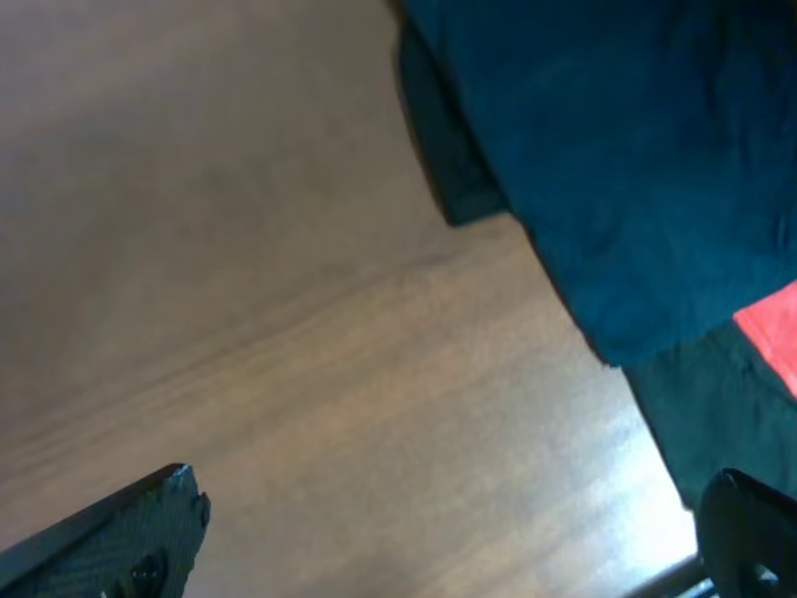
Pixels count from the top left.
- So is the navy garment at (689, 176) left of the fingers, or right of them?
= right
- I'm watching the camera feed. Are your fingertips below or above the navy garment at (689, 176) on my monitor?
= below
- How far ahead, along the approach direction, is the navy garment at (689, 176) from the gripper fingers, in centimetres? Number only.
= 38.5
